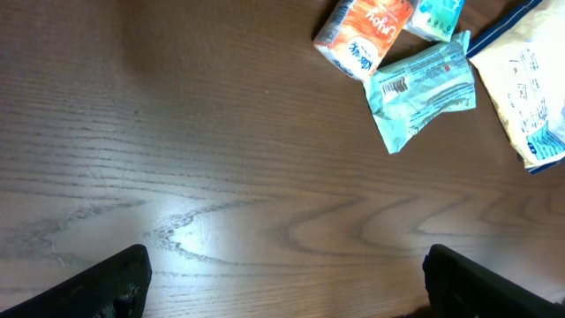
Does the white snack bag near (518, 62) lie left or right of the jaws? Right.
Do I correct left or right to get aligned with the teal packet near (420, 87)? Right.
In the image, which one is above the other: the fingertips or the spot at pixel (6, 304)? The fingertips.
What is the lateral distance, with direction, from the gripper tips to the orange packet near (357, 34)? Right by 5.6 centimeters.
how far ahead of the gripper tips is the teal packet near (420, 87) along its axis About 19.3 centimeters.
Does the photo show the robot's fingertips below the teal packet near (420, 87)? Yes.
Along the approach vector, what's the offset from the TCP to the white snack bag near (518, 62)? About 26.5 centimeters.
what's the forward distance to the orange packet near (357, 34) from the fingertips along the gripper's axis About 16.8 centimeters.
